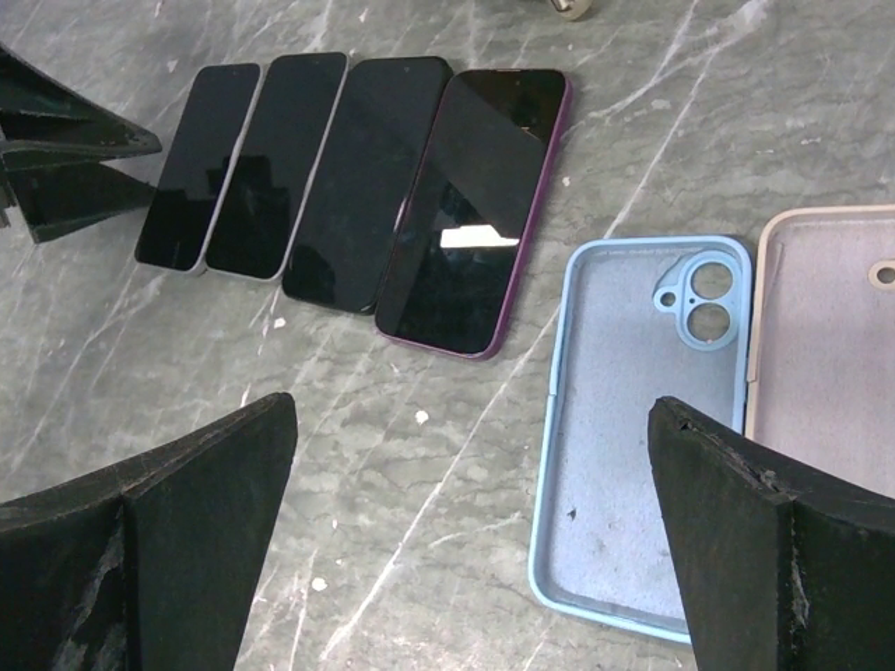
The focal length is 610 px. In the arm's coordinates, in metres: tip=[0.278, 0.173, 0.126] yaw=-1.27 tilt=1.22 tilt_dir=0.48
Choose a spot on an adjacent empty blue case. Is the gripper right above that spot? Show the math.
Adjacent empty blue case: at (625, 421)
Spot straight below the gripper: (605, 455)
Error right in the image ≈ 0.009 m
Error up in the image ≈ 0.013 m
Image right, in the arm's axes = (cos(yaw), sin(yaw)) = (cos(-1.27), sin(-1.27)) = (0.296, -0.955)
Image up, in the arm's axes = (-sin(yaw), cos(yaw)) = (0.955, 0.296)
Move = error right × image right + error up × image up = 0.009 × (0.296, -0.955) + 0.013 × (0.955, 0.296) = (0.015, -0.005) m
New position = tip + move = (0.278, 0.173) + (0.015, -0.005) = (0.293, 0.168) m
Distance to move = √(0.015² + (-0.005)²) = 0.016 m
Lined up (within 0.02 m)? 0.016 < 0.02, so yes
